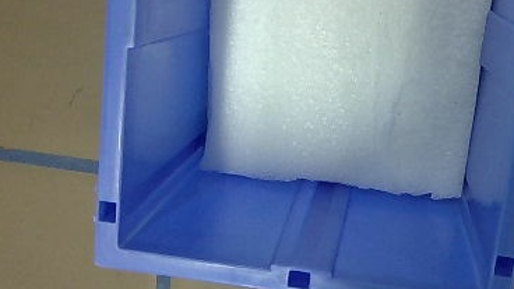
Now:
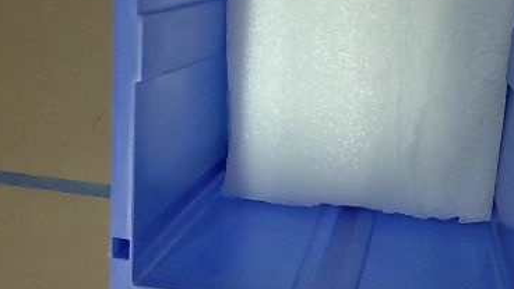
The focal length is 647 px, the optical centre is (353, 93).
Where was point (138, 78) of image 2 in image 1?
[131, 45]
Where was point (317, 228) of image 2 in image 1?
[295, 201]
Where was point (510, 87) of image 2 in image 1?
[484, 68]
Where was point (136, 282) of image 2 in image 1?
[121, 245]
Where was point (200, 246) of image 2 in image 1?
[182, 215]
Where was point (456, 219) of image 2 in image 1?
[428, 196]
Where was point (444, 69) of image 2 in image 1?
[422, 50]
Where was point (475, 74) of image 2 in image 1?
[451, 56]
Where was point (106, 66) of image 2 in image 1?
[87, 40]
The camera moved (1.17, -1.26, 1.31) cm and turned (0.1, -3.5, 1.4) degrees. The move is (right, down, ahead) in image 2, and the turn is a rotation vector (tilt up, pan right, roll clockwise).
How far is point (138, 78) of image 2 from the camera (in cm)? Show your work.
Same point in image 1: (131, 45)
Lens distortion: small
With the camera's turn undone = (131, 45) rotated by (-0.1, 3.5, -1.4) degrees = (173, 52)
Disparity in x = 173 - 138 = 35 px
Pixels from centre = 173 - 353 = -180 px
Depth = (focal length * move right - pixels from centre * move ahead) / disparity = (647 * 1.17 - (-180) * 1.31) / 35 = (756.99 - (-235.8)) / 35 = 992.79 / 35 = 28.4 cm
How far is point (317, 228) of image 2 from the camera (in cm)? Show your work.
Same point in image 1: (295, 201)
Lens distortion: small
With the camera's turn undone = (295, 201) rotated by (-0.1, 3.5, -1.4) degrees = (337, 203)
Disparity in y = 203 - 228 = -25 px
Pixels from centre = 203 - 93 = 110 px
Depth = (focal length * move down - pixels from centre * move ahead) / disparity = (647 * (-1.26) - 110 * 1.31) / (-25) = (-815.22 - 144.1) / (-25) = -959.32 / (-25) = 38.4 cm
